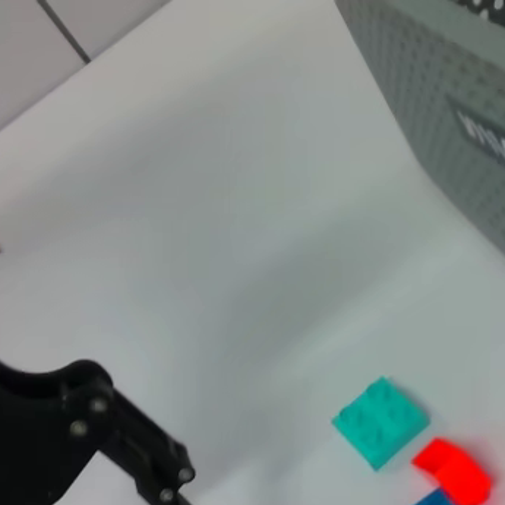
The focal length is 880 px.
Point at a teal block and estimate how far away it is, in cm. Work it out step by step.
Position in the image: (379, 422)
Edges: (352, 447), (410, 395)
Size in the image = sqrt((410 - 352)^2 + (447 - 395)^2) = 78 px
Actual size ≈ 3.4 cm
Distance = focal length * actual size / size in the image = 880 * 3.4 / 78 = 38.4 cm
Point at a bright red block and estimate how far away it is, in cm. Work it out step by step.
Position in the image: (453, 472)
Edges: (427, 445), (486, 502)
Size in the image = sqrt((486 - 427)^2 + (502 - 445)^2) = 82 px
Actual size ≈ 3.4 cm
Distance = focal length * actual size / size in the image = 880 * 3.4 / 82 = 36.5 cm
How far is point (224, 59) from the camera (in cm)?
64.5
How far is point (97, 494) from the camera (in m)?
0.450
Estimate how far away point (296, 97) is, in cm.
57.3
